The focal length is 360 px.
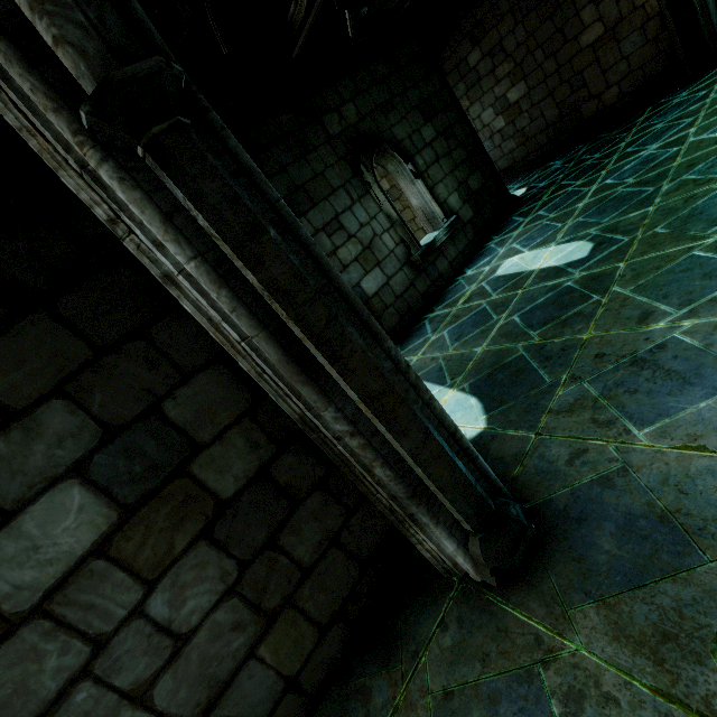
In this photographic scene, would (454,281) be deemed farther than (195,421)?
Yes

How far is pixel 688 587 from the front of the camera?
164cm

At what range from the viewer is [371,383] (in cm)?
184

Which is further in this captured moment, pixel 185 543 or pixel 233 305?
pixel 185 543

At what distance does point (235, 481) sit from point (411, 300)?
536 cm

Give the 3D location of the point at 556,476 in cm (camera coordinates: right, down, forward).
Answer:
(137, 82, 249)

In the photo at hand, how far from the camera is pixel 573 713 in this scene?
157 centimetres

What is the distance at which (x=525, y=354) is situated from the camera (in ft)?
12.5

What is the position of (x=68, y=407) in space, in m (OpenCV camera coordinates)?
(-1.43, 0.24, 1.78)

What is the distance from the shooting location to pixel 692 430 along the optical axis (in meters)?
2.15

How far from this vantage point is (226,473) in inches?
83.8

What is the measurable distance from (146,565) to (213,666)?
71cm

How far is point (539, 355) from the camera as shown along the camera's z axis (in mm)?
3643

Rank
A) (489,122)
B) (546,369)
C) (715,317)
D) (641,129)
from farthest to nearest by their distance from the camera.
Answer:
1. (489,122)
2. (641,129)
3. (546,369)
4. (715,317)

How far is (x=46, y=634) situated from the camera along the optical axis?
1.67 metres

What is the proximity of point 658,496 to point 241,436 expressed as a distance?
94.8 inches

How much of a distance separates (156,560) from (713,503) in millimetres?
2902

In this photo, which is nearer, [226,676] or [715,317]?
[226,676]

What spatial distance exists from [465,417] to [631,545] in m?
1.81

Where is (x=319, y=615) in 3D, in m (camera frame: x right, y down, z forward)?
(-0.25, 1.68, 2.35)

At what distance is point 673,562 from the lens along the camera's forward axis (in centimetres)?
174

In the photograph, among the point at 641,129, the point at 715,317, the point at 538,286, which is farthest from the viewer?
the point at 641,129

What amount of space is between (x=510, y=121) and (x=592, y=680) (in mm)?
12520
